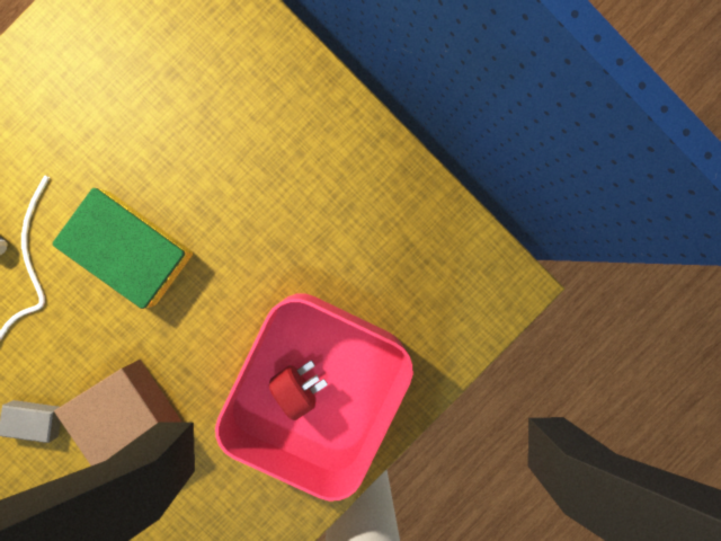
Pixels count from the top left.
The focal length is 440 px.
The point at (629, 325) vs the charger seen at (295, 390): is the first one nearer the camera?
no
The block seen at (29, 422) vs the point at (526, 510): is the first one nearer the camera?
yes
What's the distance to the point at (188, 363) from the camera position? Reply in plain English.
The distance between the lens and the point at (188, 363) is 434 mm.
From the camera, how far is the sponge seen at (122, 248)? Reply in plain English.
The sponge seen at (122, 248) appears at a camera distance of 402 mm.
